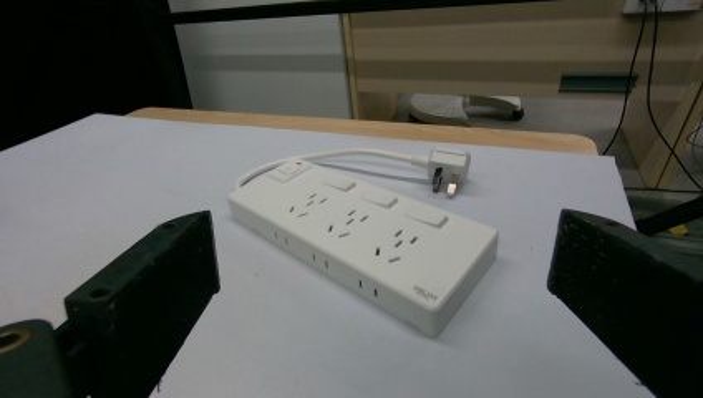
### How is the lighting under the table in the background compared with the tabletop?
Dimmer than the tabletop

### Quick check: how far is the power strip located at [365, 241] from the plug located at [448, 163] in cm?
11.8

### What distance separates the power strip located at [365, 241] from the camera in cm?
25.0

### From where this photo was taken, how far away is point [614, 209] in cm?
28.9

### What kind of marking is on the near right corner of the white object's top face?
Small dark printed lettering

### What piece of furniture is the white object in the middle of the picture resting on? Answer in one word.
Table

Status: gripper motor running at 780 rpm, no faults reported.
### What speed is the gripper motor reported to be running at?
780 rpm

